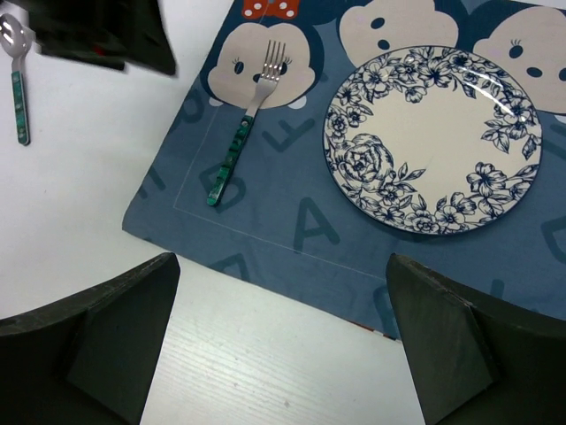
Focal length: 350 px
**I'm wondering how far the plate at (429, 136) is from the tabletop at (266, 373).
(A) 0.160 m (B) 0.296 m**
(B)

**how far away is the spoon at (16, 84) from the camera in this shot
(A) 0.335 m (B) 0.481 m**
(B)

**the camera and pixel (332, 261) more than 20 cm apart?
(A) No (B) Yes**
(B)

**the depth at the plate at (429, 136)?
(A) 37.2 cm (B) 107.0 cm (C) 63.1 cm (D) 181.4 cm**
(A)

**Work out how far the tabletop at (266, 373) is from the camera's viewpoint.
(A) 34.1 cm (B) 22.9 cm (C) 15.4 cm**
(A)

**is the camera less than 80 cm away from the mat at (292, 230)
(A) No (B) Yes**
(B)

